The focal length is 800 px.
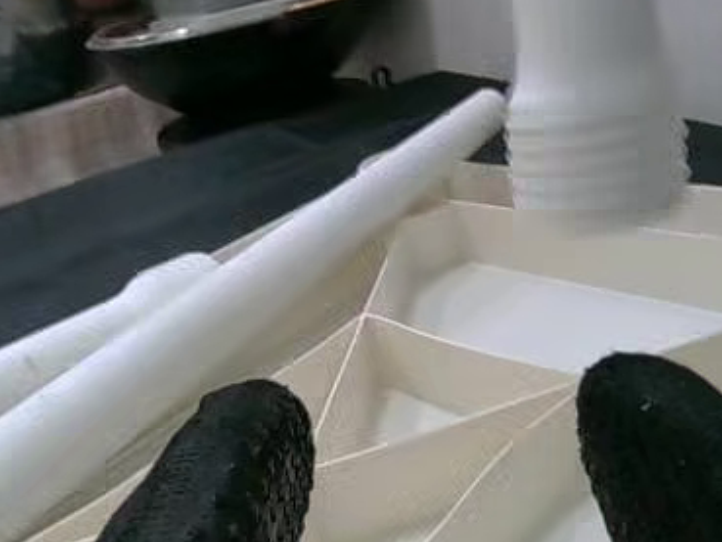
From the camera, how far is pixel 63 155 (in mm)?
1075

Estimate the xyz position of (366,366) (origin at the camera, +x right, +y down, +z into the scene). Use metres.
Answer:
(0.003, 0.035, 0.283)

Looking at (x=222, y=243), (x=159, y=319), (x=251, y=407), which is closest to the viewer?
(x=251, y=407)

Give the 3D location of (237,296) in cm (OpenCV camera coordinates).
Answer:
(-4.7, 1.0, 31.3)

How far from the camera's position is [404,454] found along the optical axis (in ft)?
0.73

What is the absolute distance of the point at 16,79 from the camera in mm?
1053

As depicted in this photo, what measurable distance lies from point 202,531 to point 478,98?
39.2 cm

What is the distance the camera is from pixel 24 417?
0.26m

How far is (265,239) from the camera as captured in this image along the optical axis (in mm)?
344

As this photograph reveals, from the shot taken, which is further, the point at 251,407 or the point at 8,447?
the point at 8,447

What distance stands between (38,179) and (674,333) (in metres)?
0.96

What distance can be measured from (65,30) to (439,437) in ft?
3.33

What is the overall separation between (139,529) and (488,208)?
32.7 cm

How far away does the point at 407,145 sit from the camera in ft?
1.32

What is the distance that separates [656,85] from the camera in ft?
0.47

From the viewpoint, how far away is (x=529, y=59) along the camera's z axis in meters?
0.15

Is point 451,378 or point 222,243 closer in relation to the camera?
point 451,378

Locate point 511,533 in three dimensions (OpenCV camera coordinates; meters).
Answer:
(0.040, 0.070, 0.206)

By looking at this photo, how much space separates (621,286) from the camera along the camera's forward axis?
0.32m

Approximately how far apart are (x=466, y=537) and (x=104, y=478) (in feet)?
0.41

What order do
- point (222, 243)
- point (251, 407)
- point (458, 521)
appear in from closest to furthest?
point (251, 407) → point (458, 521) → point (222, 243)

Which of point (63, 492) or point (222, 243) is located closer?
point (63, 492)

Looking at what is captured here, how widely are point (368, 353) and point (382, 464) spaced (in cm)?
7.0
